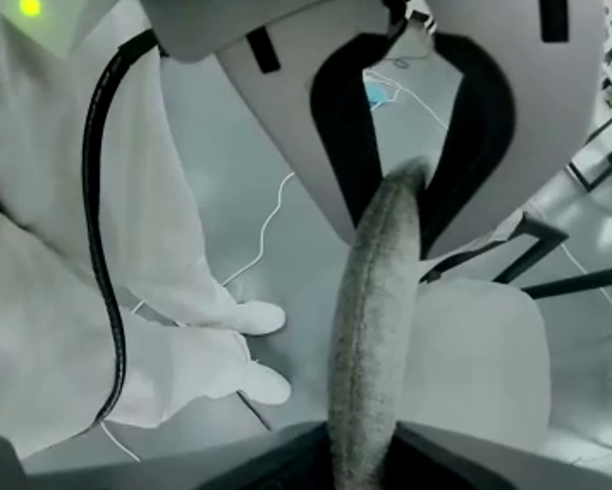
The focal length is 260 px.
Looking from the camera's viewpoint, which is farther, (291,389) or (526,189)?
(291,389)

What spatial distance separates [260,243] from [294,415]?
0.589 metres

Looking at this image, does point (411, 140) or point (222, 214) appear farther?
point (411, 140)

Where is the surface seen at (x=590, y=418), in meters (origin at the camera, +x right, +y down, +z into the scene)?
(1.449, 0.865, 0.623)

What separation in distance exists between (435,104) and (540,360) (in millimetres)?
1612

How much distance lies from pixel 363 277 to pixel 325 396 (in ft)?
2.535

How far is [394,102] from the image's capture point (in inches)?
55.59

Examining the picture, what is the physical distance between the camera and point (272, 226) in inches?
38.58

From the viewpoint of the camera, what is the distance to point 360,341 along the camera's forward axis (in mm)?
78

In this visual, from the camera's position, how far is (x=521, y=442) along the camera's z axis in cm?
30.0

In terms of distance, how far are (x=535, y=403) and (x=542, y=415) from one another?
0.035m

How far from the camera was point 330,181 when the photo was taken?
75 millimetres

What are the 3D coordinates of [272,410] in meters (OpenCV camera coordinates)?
(-0.122, 0.490, 0.694)

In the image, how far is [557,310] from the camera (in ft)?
2.951

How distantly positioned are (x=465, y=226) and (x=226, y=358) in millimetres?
623

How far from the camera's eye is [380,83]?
58.64 inches

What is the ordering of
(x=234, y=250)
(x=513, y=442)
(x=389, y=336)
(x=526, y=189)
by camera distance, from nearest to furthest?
(x=526, y=189) → (x=389, y=336) → (x=513, y=442) → (x=234, y=250)

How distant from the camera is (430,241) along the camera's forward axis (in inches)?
3.24

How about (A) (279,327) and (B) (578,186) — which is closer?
(A) (279,327)

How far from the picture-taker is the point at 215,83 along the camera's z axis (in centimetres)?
139.9

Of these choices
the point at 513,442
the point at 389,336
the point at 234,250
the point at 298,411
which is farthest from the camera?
the point at 234,250

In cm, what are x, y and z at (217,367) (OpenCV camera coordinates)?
(-20.4, 25.9, 53.1)

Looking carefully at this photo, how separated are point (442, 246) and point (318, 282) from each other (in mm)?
811
